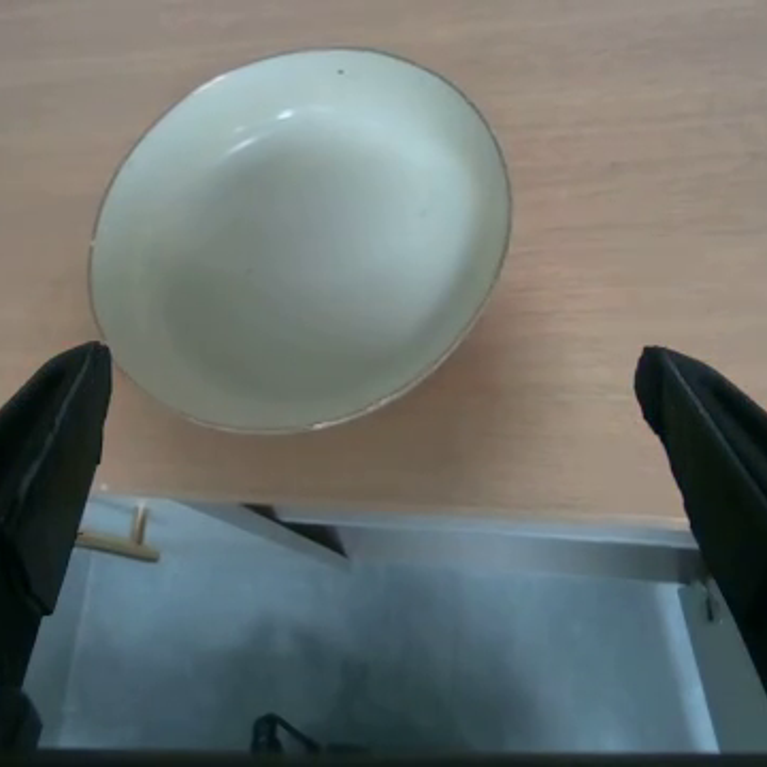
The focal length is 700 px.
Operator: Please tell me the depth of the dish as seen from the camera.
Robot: 25.3 cm.
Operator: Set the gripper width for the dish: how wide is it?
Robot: 14.2 cm.
